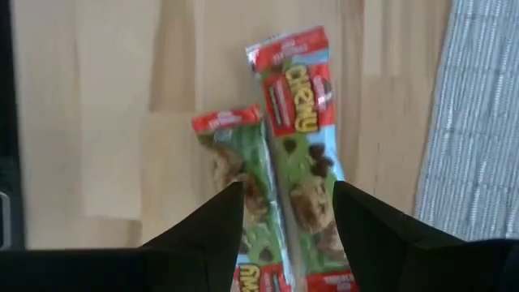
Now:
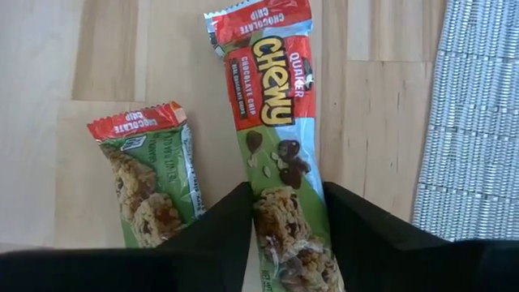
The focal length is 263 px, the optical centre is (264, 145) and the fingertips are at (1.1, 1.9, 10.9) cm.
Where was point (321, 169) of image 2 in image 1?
[342, 163]
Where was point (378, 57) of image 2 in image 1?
[389, 73]
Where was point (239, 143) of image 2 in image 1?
[278, 146]
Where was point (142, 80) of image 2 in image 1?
[200, 95]
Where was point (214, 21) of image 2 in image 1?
[253, 53]
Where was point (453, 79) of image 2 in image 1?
[452, 90]
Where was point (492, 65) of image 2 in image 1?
[485, 77]
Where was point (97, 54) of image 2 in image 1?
[168, 78]
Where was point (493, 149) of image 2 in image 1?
[484, 146]
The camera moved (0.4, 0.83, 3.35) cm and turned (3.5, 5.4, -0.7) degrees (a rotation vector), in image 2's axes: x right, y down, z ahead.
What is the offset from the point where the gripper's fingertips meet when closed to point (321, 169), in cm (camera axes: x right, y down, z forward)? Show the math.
Same point in image 1: (342, 163)
Lens distortion: small
Corrected for the turn = (342, 163) rotated by (-3.5, -5.4, 0.7) degrees = (316, 179)
Disparity in y = 179 − 169 = 10 px
Pixels from centre = 179 − 145 = 34 px
Depth = (focal length × move down − pixels from centre × move ahead) / disparity = (263 × 0.83 − 34 × 3.35) / 10 = (218.29 − 113.9) / 10 = 104.39 / 10 = 10.4 cm
Right of the camera = (x − centre x) × depth / focal length = (321 − 264) × 10.4 / 263 = 2.3 cm
Down from the camera = (y − centre y) × depth / focal length = (169 − 145) × 10.4 / 263 = 0.9 cm
From the fingertips = (right, down, depth) − fingertips = (2.3, 0.9, 10.4) − (1.1, 1.9, 10.9) = (1.2, -1.0, -0.5) cm
Would closing now pinch that exact spot? maybe
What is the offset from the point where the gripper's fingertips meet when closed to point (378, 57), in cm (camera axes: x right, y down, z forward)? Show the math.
Same point in image 1: (389, 73)
Lens distortion: small
Corrected for the turn = (389, 73) rotated by (-3.5, -5.4, 0.7) degrees = (359, 94)
Disparity in y = 94 − 57 = 37 px
Pixels from centre = 94 − 145 = -51 px
Depth = (focal length × move down − pixels from centre × move ahead) / disparity = (263 × 0.83 − (-51) × 3.35) / 37 = (218.29 − (-170.85)) / 37 = 389.14 / 37 = 10.5 cm
Right of the camera = (x − centre x) × depth / focal length = (378 − 264) × 10.5 / 263 = 4.6 cm
Down from the camera = (y − centre y) × depth / focal length = (57 − 145) × 10.5 / 263 = -3.5 cm
From the fingertips = (right, down, depth) − fingertips = (4.6, -3.5, 10.5) − (1.1, 1.9, 10.9) = (3.5, -5.4, -0.4) cm
Would closing now pinch that exact spot? no
